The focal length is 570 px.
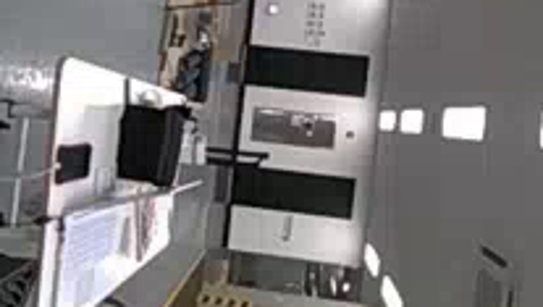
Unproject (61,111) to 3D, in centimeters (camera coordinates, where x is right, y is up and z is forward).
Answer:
(-41.8, 8.4, 110.5)

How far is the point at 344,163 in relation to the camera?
27.194 feet

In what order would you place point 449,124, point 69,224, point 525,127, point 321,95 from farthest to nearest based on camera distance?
1. point 321,95
2. point 449,124
3. point 525,127
4. point 69,224

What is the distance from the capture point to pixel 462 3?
213.09 inches

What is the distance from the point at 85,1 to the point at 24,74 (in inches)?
27.16

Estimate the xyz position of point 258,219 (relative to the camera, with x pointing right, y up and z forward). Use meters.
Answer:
(-0.203, -0.946, 8.409)

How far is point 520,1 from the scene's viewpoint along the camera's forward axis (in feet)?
13.38

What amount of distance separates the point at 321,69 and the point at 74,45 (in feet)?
18.17

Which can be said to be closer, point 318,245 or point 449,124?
point 449,124

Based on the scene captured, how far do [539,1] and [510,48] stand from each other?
474mm

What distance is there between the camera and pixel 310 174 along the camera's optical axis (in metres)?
8.31

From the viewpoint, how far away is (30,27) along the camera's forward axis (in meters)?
2.39

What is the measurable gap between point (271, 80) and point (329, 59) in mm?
872

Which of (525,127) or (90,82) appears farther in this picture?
(525,127)

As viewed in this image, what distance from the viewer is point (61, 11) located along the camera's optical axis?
265.8cm

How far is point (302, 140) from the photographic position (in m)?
8.24

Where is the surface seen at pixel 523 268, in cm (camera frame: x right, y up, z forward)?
(157.8, -72.0, 370.8)

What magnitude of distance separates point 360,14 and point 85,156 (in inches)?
283.51

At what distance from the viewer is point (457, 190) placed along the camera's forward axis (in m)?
5.15

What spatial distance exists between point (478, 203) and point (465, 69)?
1.32 m

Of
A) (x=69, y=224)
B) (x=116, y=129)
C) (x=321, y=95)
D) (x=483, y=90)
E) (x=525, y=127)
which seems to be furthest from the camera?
(x=321, y=95)

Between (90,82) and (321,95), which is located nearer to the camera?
(90,82)

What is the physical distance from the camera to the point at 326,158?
8277 mm
